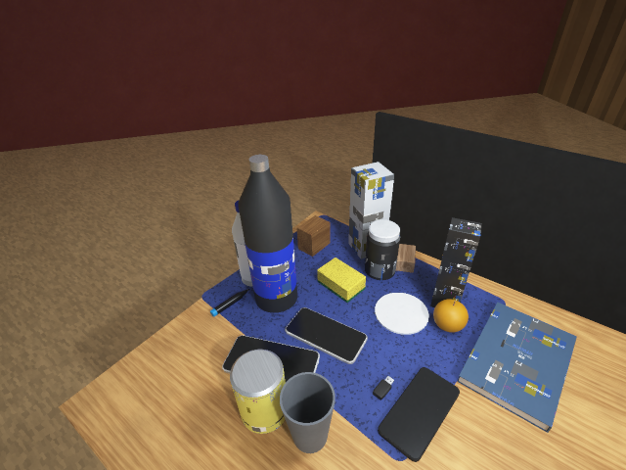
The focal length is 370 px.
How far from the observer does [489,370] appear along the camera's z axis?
605mm

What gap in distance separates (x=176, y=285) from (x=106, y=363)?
1.466 ft

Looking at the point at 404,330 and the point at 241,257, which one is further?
the point at 241,257

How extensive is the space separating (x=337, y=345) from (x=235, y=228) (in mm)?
291

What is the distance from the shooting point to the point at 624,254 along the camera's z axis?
2.965 ft

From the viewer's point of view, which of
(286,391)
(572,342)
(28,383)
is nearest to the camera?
(286,391)

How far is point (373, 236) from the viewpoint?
2.423 feet

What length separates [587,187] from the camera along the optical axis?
0.881 metres

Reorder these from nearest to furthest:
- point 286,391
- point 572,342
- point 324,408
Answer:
point 286,391
point 324,408
point 572,342

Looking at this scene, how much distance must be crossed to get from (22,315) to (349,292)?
1.661 meters

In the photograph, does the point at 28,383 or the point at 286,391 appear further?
the point at 28,383

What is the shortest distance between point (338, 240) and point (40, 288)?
164.7 cm

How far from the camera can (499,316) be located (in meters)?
0.691

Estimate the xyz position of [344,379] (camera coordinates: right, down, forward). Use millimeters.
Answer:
(53, 240, 619)

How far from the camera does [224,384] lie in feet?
2.031

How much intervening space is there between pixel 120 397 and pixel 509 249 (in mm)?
1027

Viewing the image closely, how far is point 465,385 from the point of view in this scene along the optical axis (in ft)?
1.978

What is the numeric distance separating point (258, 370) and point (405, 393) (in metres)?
0.241

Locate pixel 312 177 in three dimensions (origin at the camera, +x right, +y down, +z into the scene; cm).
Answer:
(-0.3, -39.5, 257.4)

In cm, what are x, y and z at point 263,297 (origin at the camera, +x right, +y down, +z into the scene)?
(-9.5, 11.9, 71.5)

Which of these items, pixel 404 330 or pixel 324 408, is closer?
pixel 324 408

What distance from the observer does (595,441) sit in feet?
1.743

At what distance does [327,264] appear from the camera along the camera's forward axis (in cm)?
79.0
